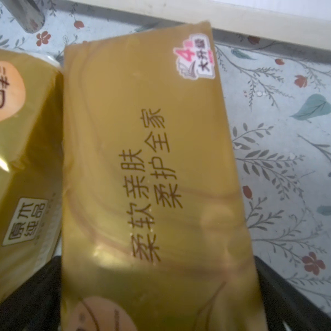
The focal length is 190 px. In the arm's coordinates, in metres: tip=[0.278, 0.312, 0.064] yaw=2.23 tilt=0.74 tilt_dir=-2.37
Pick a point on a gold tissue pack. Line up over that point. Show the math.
Gold tissue pack: pixel (145, 171)
Spot straight below the gripper: (163, 251)
Error right in the picture ≈ -0.002 m
Error up in the picture ≈ 0.041 m
Picture right, in the arm's axes = (cos(yaw), sin(yaw)) = (cos(2.23), sin(2.23)) = (-0.612, 0.790)
Picture up, in the arm's axes = (-sin(yaw), cos(yaw)) = (-0.790, -0.612)
Move = error right · picture right + error up · picture up = -0.002 · (-0.612, 0.790) + 0.041 · (-0.790, -0.612) = (-0.031, -0.027) m
New position = tip + move = (0.278, 0.312) + (-0.031, -0.027) = (0.247, 0.285) m
Distance to move = √((-0.031)² + (-0.027)²) = 0.041 m
Lined up before moving (within 0.02 m)? 0.041 ≥ 0.02, so no
